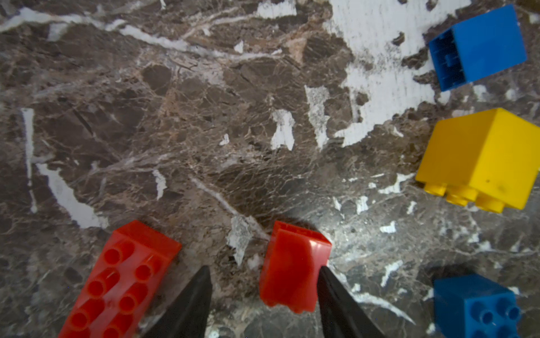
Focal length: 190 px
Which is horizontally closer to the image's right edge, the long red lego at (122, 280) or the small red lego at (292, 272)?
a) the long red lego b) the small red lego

b) the small red lego

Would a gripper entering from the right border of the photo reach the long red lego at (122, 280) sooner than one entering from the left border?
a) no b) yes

a) no

